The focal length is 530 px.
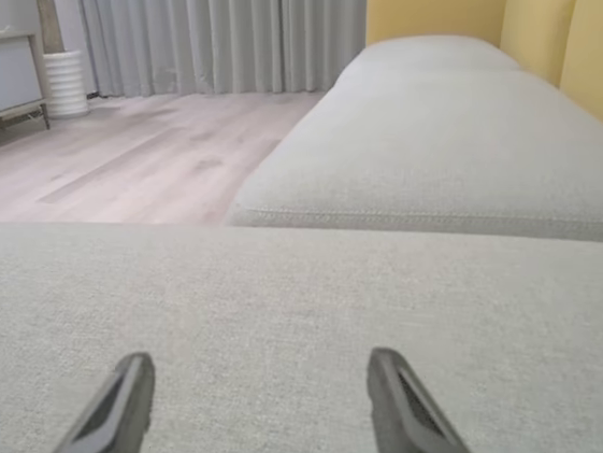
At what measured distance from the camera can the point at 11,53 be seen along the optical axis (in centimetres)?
274.9

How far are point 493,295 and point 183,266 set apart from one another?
0.684 ft

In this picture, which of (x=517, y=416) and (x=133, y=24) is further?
(x=133, y=24)

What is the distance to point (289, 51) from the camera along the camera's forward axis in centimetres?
381.5

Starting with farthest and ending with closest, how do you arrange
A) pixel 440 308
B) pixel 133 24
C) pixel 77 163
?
pixel 133 24 → pixel 77 163 → pixel 440 308

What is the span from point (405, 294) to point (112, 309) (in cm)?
18.3

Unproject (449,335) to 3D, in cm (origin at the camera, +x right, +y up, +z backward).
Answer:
(8.0, -5.9, -28.8)

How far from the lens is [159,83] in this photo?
405.8 centimetres

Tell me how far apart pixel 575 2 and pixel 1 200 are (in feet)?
6.152

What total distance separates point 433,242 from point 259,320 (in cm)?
18.9

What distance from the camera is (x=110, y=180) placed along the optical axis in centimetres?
203.0

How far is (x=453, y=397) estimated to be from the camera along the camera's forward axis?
24.0 centimetres

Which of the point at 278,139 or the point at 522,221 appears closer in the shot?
the point at 522,221

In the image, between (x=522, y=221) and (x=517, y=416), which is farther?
(x=522, y=221)

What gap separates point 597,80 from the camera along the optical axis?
1.186m

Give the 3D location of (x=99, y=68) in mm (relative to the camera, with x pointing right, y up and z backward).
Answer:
(-1522, 1175, -4115)

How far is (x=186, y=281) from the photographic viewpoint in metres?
0.356

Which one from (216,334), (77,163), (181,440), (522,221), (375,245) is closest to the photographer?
(181,440)

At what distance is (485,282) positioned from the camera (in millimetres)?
349

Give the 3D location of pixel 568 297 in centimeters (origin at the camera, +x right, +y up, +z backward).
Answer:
(15.9, -4.3, -32.9)

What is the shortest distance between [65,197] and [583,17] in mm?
1614

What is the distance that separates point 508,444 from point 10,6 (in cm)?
375.4

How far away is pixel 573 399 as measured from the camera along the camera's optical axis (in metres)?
0.240
